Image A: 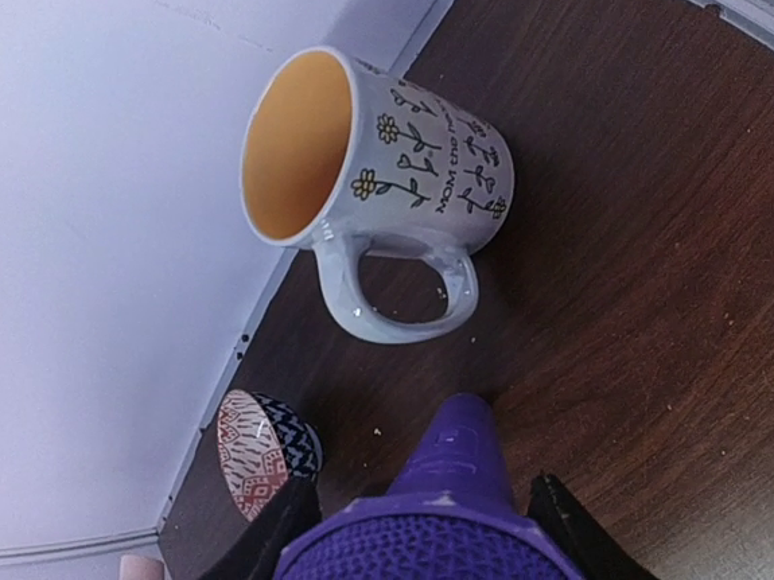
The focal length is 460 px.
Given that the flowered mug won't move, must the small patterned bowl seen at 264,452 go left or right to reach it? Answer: right
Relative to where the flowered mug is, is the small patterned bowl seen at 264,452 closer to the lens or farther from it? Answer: farther
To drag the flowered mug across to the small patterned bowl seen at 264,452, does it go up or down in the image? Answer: down
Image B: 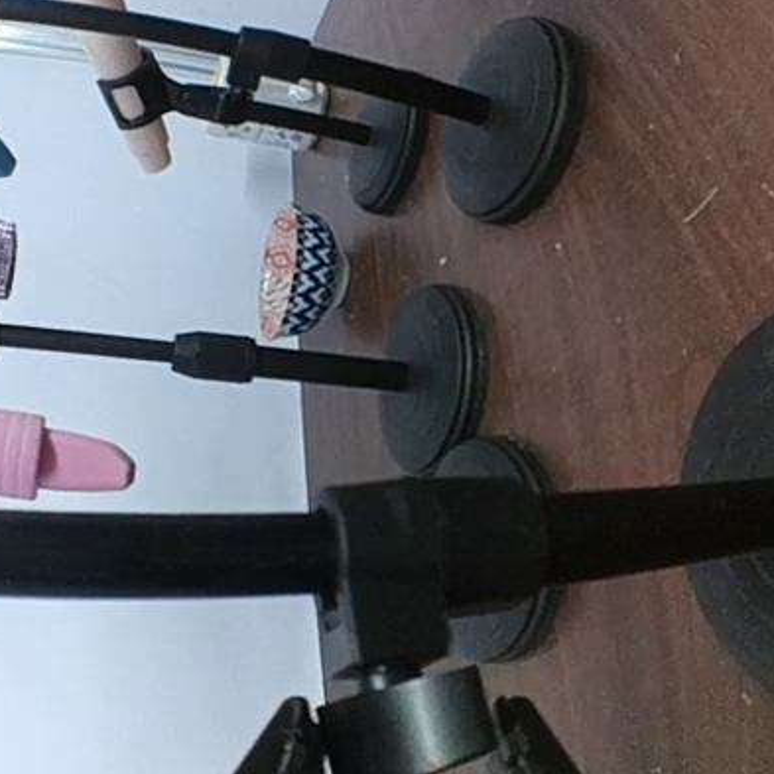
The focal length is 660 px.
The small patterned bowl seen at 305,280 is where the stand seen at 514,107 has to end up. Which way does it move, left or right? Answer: left
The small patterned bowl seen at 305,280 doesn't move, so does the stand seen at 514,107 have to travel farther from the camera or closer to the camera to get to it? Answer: farther
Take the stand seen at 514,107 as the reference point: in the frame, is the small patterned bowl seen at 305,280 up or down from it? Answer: down
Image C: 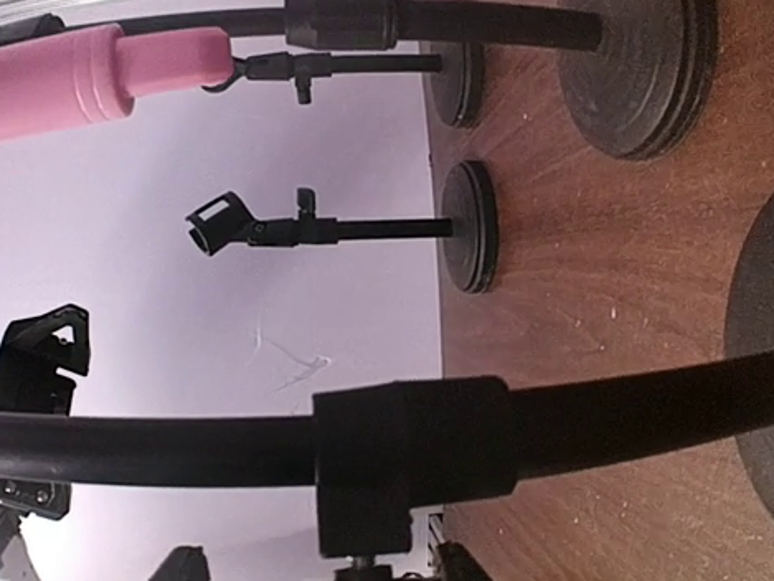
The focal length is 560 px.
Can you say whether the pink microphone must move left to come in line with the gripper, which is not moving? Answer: no
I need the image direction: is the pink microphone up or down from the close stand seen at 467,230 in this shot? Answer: up
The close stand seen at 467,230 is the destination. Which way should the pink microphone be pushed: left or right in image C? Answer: right
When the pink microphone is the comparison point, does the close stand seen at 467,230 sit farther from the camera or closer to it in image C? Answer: farther
